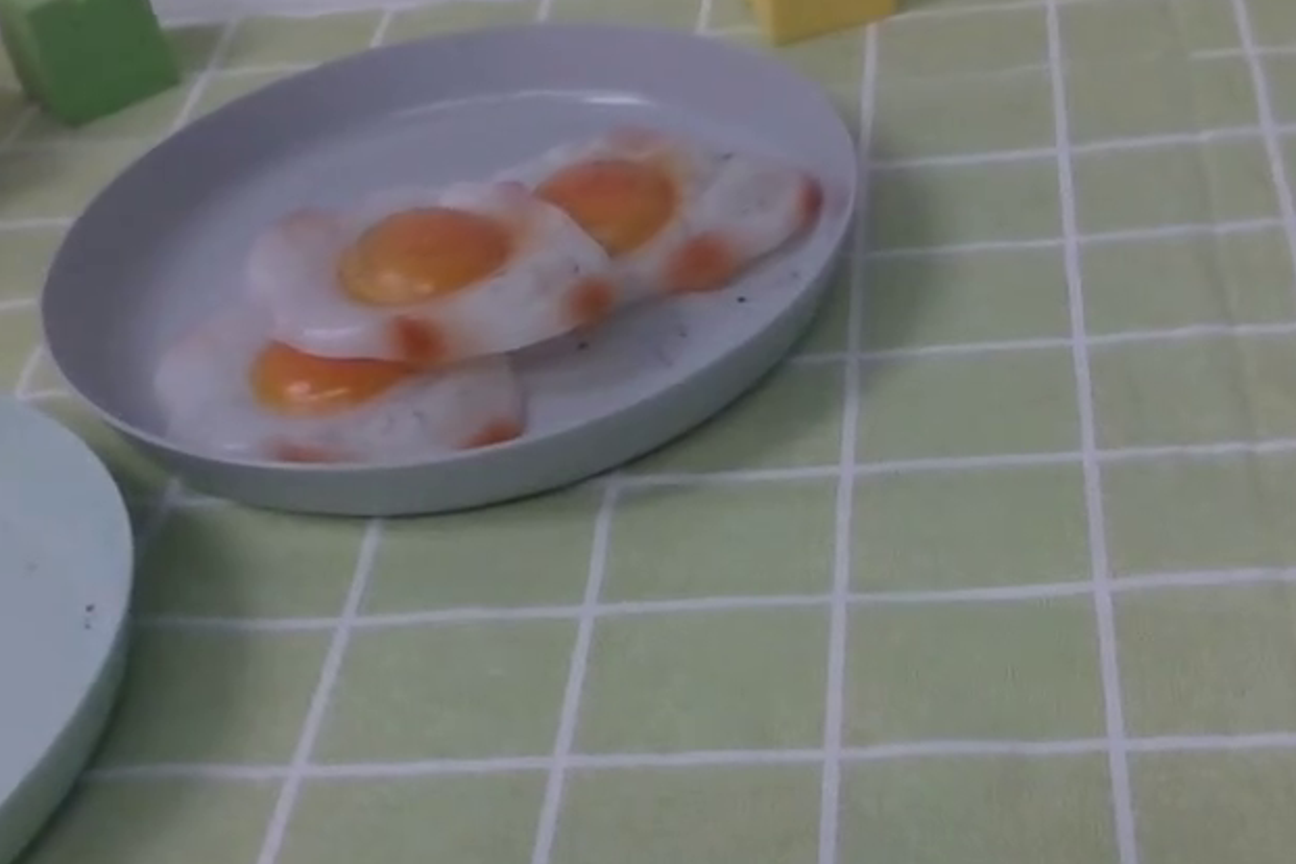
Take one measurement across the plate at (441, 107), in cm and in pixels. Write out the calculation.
Actual size ≈ 18.3 cm
Opposite edges: (51, 356), (860, 186)
Size in pixels = √((860 - 51)² + (356 - 186)²) = 827 px
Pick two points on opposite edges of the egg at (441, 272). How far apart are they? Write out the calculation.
Actual size ≈ 7.3 cm
Opposite edges: (264, 308), (596, 242)
Size in pixels = √((596 - 264)² + (308 - 242)²) = 338 px
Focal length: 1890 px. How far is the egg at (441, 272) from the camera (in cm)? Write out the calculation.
Depth = focal length × actual size / size in pixels = 1890 × 7.3 / 338 = 40.8 cm
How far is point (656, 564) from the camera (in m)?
0.362
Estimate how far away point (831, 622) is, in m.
0.345
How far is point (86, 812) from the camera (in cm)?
33.3
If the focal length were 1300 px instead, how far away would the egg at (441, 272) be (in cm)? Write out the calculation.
Depth = focal length × actual size / size in pixels = 1300 × 7.3 / 338 = 28.1 cm
